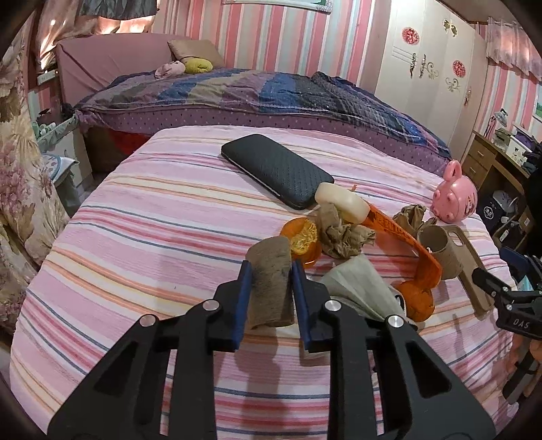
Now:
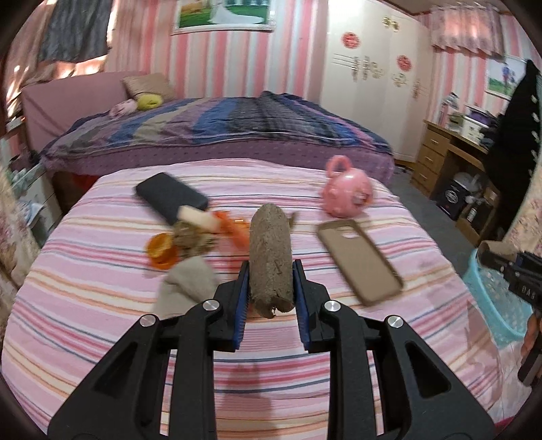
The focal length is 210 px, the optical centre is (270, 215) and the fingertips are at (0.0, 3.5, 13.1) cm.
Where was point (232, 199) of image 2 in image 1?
[352, 183]
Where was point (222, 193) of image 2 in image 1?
[339, 173]
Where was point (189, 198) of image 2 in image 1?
[308, 173]
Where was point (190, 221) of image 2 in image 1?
[342, 208]
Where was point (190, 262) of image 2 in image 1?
[359, 266]
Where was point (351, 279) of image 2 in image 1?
[471, 288]
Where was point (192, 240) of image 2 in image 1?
[343, 232]
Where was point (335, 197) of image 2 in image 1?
[451, 202]
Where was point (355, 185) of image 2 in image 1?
[467, 194]
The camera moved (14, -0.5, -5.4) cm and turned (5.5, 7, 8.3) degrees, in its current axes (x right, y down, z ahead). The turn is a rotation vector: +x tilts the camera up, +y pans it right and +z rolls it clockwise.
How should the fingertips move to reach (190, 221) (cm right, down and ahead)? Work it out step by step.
In image 1: (342, 208)
Lens distortion: small
With the camera's turn undone = (342, 208) rotated by (-5.5, -7, -8.3) degrees = (314, 220)
Parallax in x = 314 - 190 = 124 px
Pixels from centre = 314 - 270 = 44 px
Depth = (focal length * move right - pixels from centre * move ahead) / parallax = (210 * 14 - 44 * (-5.4)) / 124 = (2940 - (-237.6)) / 124 = 3177.6 / 124 = 25.6 cm
Right of the camera ~ -10.4 cm
Down from the camera ~ 0.8 cm
Offset = (right, down, depth) - fingertips = (-10.4, 0.8, 25.6) - (0.0, 3.5, 13.1) = (-10.4, -2.7, 12.5) cm
Between the fingers? no
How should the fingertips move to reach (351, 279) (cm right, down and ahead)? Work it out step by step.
In image 1: (471, 288)
Lens distortion: too large to triangulate
Depth ~ 23.3 cm
Right of the camera ~ 9.7 cm
Down from the camera ~ 7.7 cm
Offset = (right, down, depth) - fingertips = (9.7, 7.7, 23.3) - (0.0, 3.5, 13.1) = (9.7, 4.2, 10.2) cm
Between the fingers? no
